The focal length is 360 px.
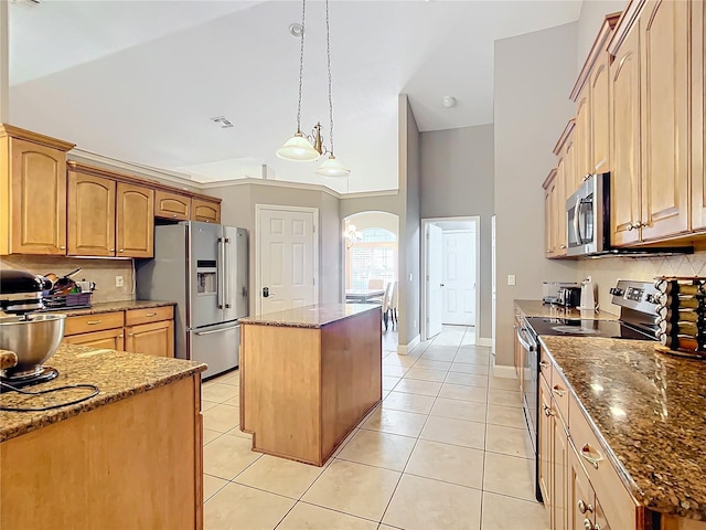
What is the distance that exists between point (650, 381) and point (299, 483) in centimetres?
185

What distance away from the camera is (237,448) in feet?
8.31

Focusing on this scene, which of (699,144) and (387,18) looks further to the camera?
(387,18)

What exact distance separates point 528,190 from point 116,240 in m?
4.48

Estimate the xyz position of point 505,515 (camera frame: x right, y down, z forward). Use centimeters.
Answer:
(78, 128, 185)

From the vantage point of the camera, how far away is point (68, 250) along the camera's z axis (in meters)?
3.27

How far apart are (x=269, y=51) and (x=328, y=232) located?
2.51 m

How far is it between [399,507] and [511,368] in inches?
106

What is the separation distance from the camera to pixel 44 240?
3.04 metres

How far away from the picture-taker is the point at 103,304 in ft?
12.2

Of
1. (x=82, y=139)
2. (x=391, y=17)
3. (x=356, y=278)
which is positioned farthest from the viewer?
(x=356, y=278)

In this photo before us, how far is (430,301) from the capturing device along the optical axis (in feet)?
20.4

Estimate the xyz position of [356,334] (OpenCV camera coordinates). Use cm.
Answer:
(3, 56, 291)

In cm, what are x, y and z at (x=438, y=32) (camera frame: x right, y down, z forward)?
(100, -272, 423)

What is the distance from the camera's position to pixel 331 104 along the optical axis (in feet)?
17.5

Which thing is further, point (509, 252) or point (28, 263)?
point (509, 252)

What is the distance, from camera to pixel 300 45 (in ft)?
13.7

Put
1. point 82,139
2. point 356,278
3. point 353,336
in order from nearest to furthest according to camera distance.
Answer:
point 353,336 < point 82,139 < point 356,278

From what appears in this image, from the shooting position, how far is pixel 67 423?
3.14 ft

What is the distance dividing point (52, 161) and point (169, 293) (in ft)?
5.22

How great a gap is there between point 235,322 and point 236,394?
1.09 metres

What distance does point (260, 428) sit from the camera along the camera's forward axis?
2.50m

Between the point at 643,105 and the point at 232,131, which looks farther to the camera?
the point at 232,131
